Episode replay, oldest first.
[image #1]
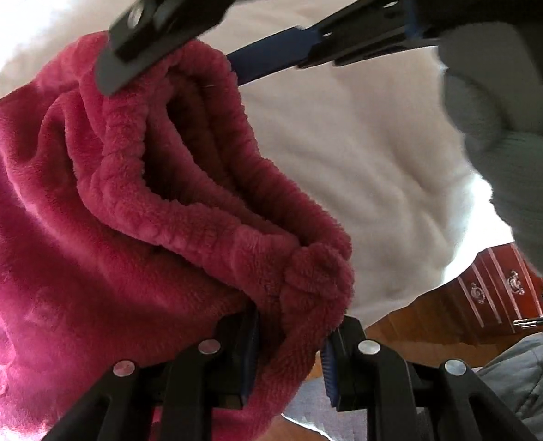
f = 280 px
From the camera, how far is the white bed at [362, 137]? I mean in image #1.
28.2 cm
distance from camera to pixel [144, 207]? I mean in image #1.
9.3 cm
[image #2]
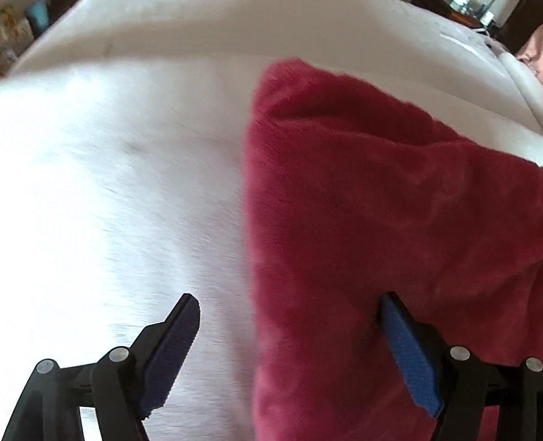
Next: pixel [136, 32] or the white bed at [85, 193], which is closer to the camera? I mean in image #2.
the white bed at [85, 193]
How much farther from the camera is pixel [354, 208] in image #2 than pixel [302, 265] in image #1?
2.6 cm
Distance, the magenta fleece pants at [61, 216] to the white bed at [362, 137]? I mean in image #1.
27.5 cm
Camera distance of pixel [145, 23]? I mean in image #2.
48.0 cm
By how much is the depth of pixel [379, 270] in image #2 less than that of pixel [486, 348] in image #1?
63.1 cm
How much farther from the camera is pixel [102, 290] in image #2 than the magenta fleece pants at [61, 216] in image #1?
6.1 cm
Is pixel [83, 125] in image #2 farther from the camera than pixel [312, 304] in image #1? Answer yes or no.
yes
